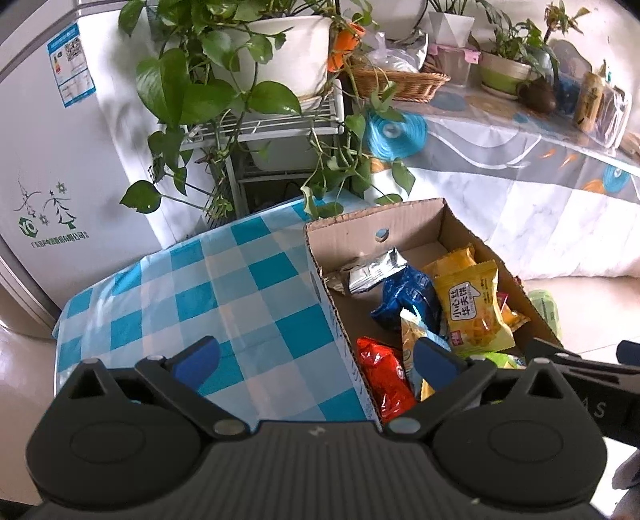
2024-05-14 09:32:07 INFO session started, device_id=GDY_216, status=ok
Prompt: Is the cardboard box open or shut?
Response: The cardboard box is open.

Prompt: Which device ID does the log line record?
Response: The log line records the device ID GDY_216.

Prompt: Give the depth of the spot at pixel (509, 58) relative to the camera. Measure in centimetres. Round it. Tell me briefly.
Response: 46 centimeters.

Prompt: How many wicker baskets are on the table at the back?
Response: There is one wicker basket.

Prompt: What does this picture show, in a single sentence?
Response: A dark two-jawed gripper with blue tips faces a cardboard box of packaged snacks beside a blue and white checked cloth, with potted plants and a pale refrigerator behind.

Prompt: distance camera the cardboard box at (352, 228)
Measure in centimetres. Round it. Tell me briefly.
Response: 33 centimeters, roughly.

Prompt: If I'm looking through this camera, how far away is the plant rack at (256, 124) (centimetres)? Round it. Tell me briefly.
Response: Close to 38 centimeters.

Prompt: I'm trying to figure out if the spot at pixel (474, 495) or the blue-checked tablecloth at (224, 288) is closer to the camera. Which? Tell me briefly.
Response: The closer one is the spot at pixel (474, 495).

